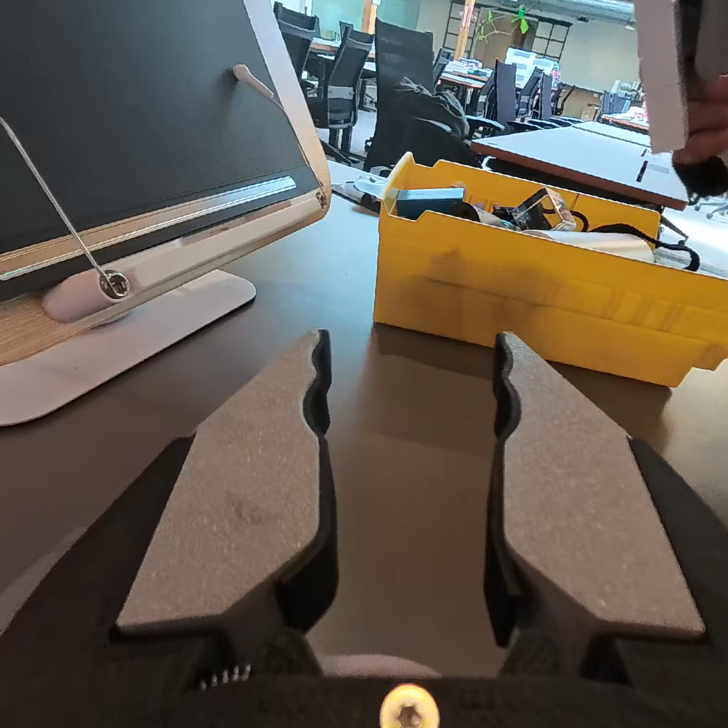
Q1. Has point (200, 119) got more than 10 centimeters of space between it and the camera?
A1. yes

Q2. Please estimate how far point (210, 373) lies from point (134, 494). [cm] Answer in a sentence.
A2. The distance separating point (210, 373) and point (134, 494) is roughly 24.4 centimeters.

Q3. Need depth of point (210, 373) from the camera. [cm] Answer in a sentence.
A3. Along the camera's viewing axis, point (210, 373) is 32.1 centimeters out.

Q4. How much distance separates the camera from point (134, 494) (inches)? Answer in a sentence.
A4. From where the picture was taken, point (134, 494) is about 3.3 inches away.

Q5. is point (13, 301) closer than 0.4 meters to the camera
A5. yes

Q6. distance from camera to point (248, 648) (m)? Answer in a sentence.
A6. From the lens, point (248, 648) is about 0.066 meters away.

